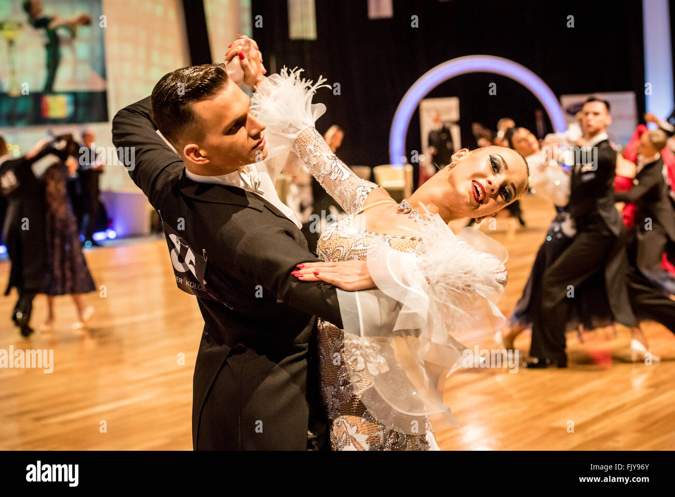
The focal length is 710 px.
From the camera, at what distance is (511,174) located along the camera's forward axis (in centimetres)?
162

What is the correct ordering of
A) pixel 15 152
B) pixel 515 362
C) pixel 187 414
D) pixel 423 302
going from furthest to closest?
1. pixel 15 152
2. pixel 515 362
3. pixel 187 414
4. pixel 423 302

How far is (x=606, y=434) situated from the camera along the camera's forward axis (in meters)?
3.44

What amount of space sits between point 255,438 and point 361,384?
0.81ft

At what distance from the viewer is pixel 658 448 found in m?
3.21

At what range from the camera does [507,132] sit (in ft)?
18.8

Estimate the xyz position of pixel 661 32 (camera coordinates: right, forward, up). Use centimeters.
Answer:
(618, 1348, 412)

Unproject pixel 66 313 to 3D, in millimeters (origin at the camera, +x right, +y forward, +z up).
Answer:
(-2651, 6910, -639)

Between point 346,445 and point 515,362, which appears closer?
point 346,445

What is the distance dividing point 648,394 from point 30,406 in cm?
359

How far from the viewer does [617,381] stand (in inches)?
168

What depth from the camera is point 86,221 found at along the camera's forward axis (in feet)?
36.1

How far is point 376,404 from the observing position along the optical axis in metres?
1.41

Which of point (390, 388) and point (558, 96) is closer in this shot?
point (390, 388)

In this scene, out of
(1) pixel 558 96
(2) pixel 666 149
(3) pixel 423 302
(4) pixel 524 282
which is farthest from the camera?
(1) pixel 558 96

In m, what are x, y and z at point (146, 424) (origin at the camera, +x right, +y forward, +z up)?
(-1.04, 3.83, -0.95)

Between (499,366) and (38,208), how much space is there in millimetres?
4015

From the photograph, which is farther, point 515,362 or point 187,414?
point 515,362

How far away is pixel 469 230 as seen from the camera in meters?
1.38

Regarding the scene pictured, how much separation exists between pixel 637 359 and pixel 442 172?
3.55 meters

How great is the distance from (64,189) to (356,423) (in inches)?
207

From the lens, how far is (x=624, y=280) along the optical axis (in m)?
4.66

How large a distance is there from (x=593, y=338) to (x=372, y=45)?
9.10 metres
